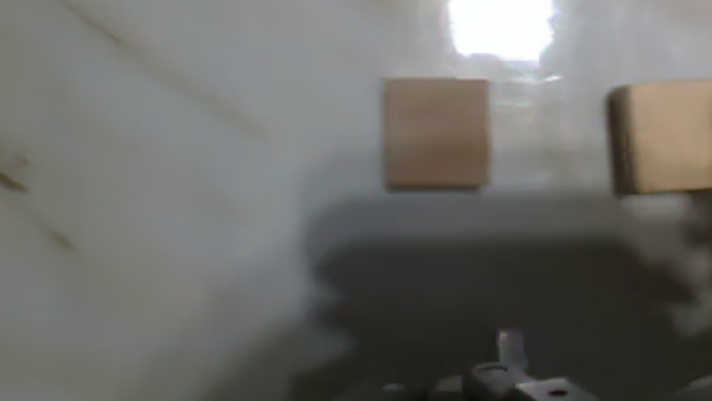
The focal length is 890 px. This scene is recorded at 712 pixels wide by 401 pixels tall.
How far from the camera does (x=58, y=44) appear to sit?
27.7cm

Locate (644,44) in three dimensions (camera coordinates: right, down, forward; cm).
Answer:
(8.7, -4.7, 25.9)

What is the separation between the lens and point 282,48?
0.27 meters

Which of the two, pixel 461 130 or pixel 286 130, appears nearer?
pixel 461 130

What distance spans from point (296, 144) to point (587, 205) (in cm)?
9.1

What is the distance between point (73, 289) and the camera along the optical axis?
0.934 feet

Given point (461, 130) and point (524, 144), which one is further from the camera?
point (524, 144)

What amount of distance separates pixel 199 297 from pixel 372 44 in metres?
0.09

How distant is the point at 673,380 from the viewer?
10.59 inches

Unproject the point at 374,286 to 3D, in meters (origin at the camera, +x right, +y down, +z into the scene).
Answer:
(0.006, 0.026, 0.275)

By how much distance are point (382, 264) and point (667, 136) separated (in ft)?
0.31

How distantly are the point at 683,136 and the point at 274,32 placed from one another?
0.12 m

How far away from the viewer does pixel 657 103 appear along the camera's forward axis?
0.763 ft

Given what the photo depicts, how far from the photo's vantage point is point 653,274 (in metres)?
0.27

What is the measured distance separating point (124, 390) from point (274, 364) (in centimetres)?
4.6

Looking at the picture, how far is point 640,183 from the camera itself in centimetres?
23.6

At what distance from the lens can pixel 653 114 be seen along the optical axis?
9.18 inches

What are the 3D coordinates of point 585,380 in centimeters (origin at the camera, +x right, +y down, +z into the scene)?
(7.0, 5.6, 27.2)

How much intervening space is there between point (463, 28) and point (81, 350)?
15.1 centimetres

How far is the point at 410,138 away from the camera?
0.24 meters
